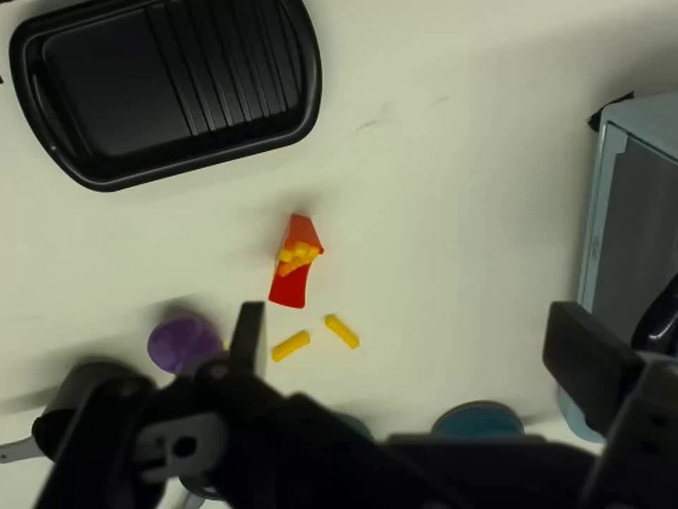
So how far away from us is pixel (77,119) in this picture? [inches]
18.1
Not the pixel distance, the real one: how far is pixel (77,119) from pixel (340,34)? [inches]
9.8
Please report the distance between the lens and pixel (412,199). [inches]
21.3
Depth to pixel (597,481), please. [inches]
3.1
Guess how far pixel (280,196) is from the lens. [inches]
20.6
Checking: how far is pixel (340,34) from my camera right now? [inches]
17.8
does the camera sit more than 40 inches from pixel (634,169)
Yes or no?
No
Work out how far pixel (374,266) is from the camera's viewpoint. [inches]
22.7
